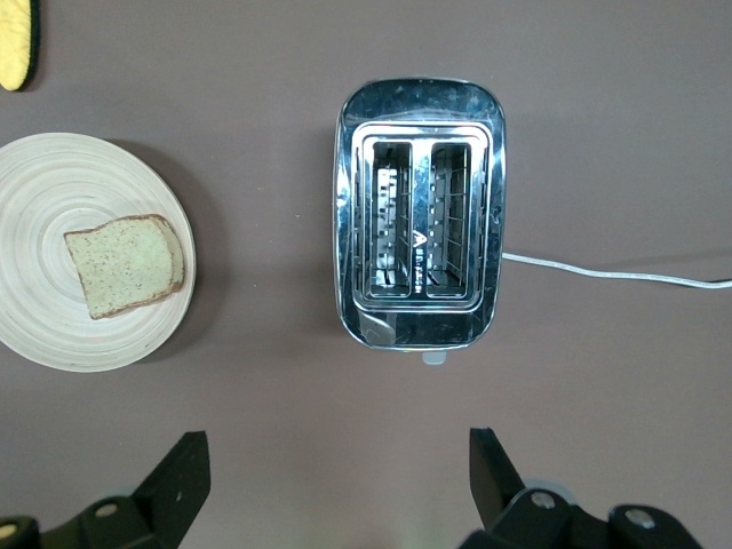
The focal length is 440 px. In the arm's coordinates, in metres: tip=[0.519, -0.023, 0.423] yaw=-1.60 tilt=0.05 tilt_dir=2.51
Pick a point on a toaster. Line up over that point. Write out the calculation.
Toaster: at (420, 244)
Where the gripper would land: (361, 297)
Gap right in the picture ≈ 0.055 m
Gap up in the picture ≈ 0.050 m
Picture right, in the arm's axes = (cos(yaw), sin(yaw)) = (cos(-1.60), sin(-1.60)) = (-0.029, -1.000)
Picture up, in the arm's axes = (-sin(yaw), cos(yaw)) = (1.000, -0.029)
Move = gap right × picture right + gap up × picture up = 0.055 × (-0.029, -1.000) + 0.050 × (1.000, -0.029) = (0.048, -0.056) m
Target = tip + move = (0.519, -0.023) + (0.048, -0.056) = (0.567, -0.079) m
Length of the move = √(0.048² + (-0.056)²) = 0.074 m
Lined up before the move (within 0.02 m)? 0.074 ≥ 0.02, so no
